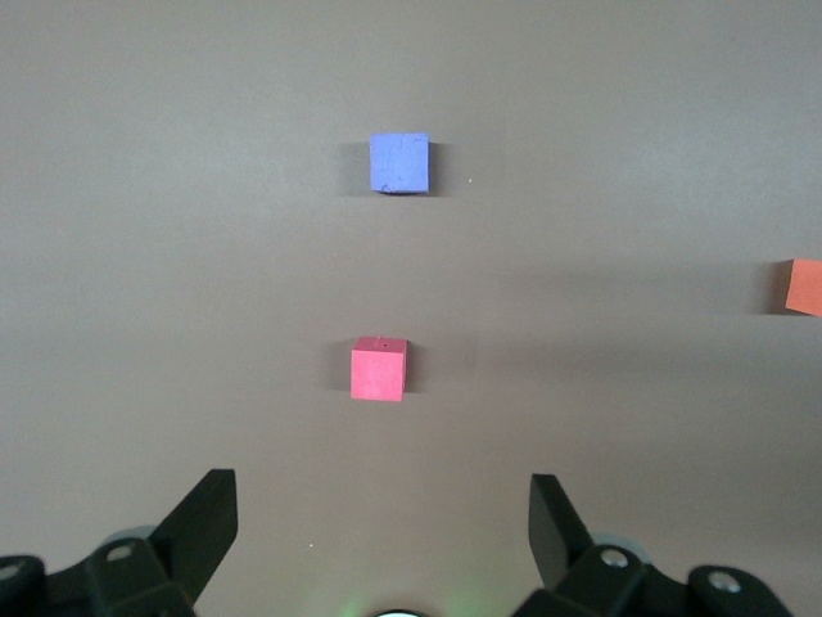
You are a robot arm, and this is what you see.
Sighting down the gripper, is the red-pink cube seen at (378,356) within 2 cm of that line? Format: JSON
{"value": false}
What's the forward offset of the red-pink cube seen at (378,356) from the fingertips along the tool axis, in cm? Format: JSON
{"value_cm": 40.6}
Depth to the purple-blue cube seen at (398,153), please. Answer in cm. Format: JSON
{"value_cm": 52.5}
